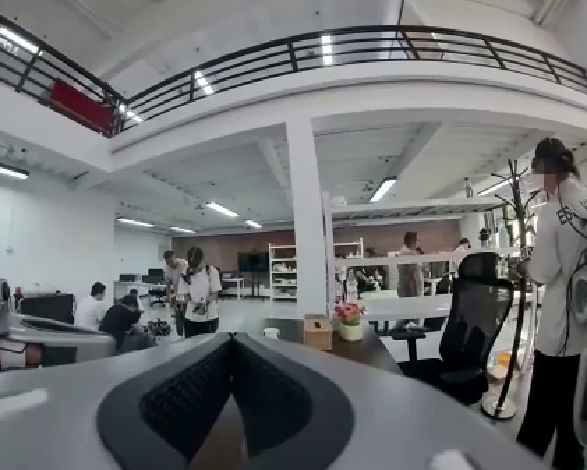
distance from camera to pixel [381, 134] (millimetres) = 2343
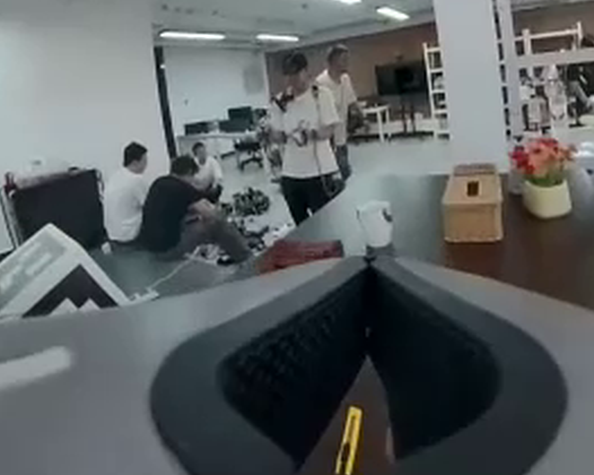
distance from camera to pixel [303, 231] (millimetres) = 930
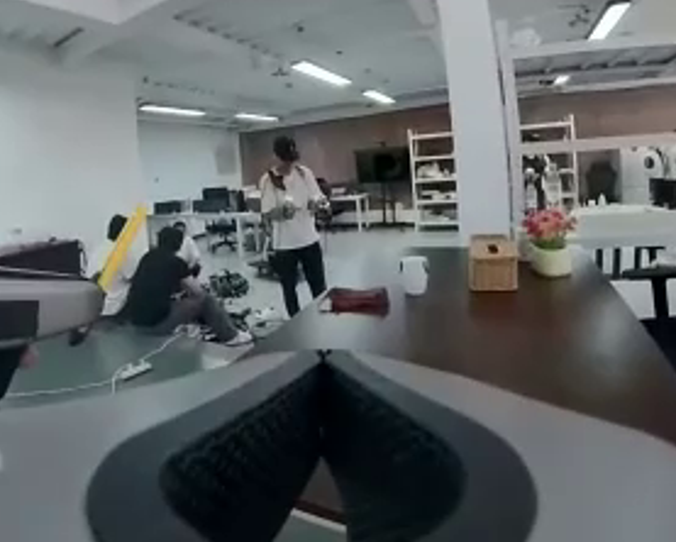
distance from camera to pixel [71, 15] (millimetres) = 1789
